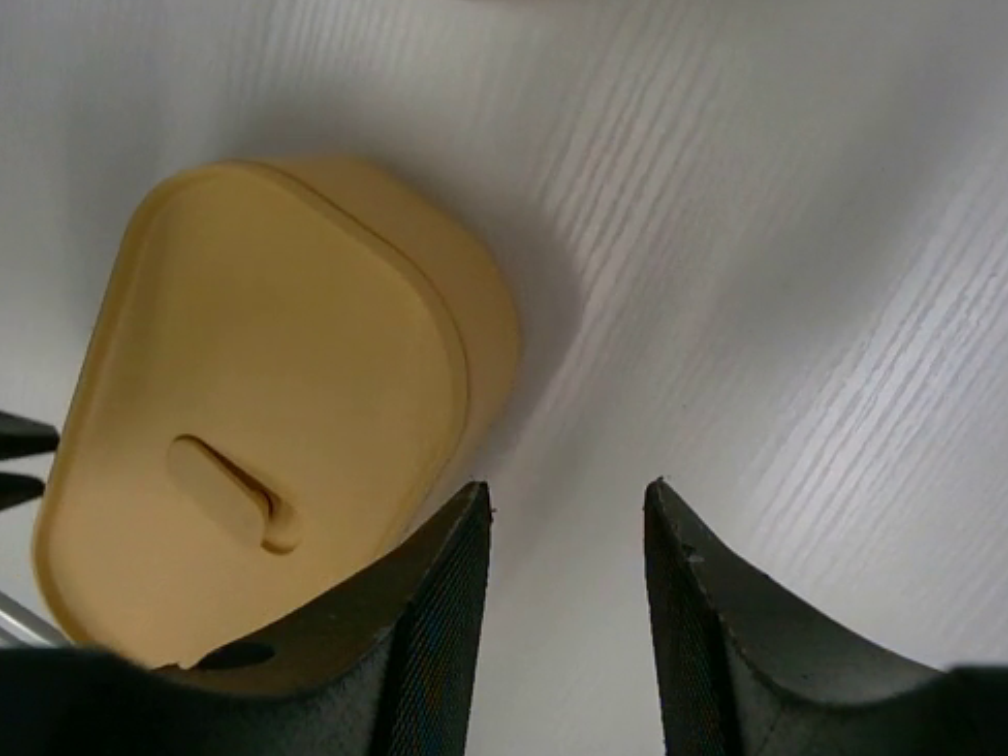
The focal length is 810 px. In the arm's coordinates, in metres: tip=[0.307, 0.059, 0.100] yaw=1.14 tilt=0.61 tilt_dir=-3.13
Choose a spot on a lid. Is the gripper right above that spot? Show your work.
Lid: at (267, 416)
Where the gripper would land: (654, 358)
Gap right in the picture ≈ -0.097 m
Gap up in the picture ≈ -0.012 m
Picture right, in the arm's axes = (cos(yaw), sin(yaw)) = (cos(1.14), sin(1.14)) = (0.418, 0.909)
Picture up, in the arm's axes = (-sin(yaw), cos(yaw)) = (-0.909, 0.418)
Move = gap right × picture right + gap up × picture up = -0.097 × (0.418, 0.909) + (-0.012) × (-0.909, 0.418) = (-0.030, -0.093) m
Target = tip + move = (0.307, 0.059) + (-0.030, -0.093) = (0.277, -0.034) m
Distance to move = √((-0.030)² + (-0.093)²) = 0.098 m
Lined up (within 0.02 m)? 0.098 ≥ 0.02, so no
